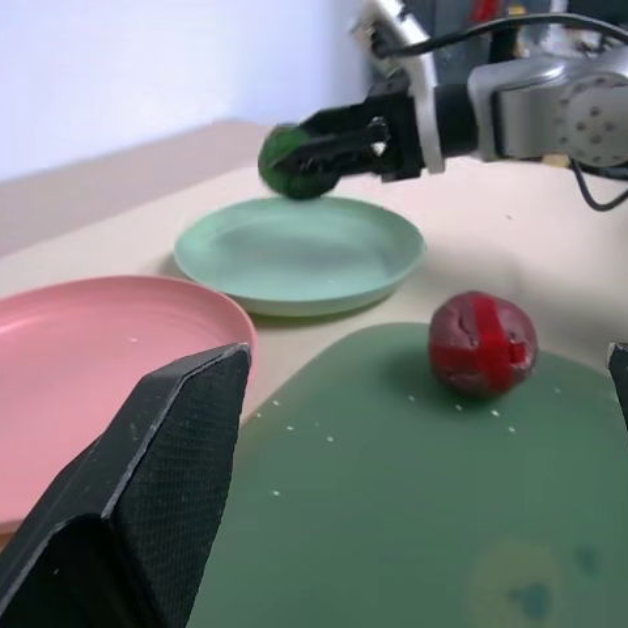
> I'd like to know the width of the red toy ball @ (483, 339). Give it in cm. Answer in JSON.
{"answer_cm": 5.6}
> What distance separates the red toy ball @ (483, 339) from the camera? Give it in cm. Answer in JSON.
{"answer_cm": 25.7}
